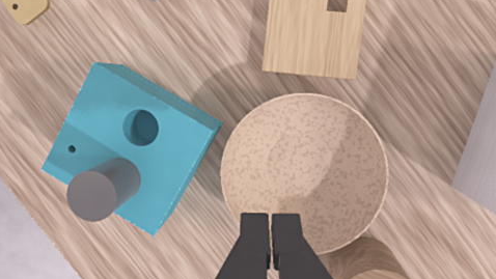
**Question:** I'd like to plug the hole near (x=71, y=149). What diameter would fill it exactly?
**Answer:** 0.2 inches.

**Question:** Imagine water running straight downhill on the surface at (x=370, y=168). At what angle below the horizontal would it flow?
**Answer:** 49°.

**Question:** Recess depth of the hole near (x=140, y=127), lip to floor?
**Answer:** 0.9 inches.

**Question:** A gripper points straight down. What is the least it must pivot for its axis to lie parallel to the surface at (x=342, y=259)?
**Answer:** 0°.

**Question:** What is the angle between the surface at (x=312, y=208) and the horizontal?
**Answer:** 27°.

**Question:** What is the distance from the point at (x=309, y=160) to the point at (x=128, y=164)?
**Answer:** 4.3 inches.

